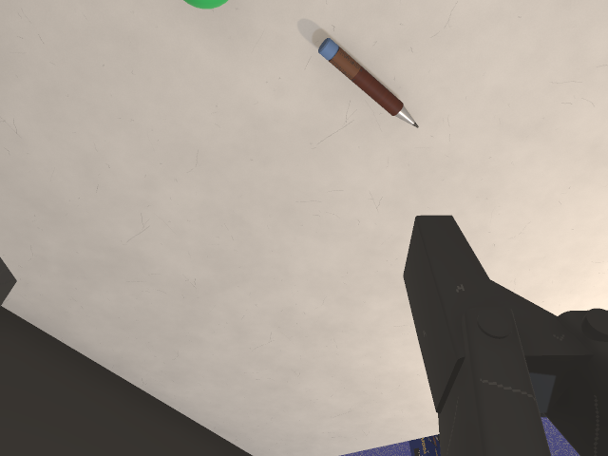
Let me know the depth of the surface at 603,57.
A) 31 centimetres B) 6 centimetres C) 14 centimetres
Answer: A)
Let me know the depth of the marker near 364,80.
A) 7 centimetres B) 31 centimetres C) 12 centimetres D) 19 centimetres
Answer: B)
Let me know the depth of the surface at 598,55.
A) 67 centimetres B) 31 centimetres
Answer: B)
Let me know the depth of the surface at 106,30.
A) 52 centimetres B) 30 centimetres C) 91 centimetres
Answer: B)
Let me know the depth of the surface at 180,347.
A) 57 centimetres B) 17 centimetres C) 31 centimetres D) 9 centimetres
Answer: A)
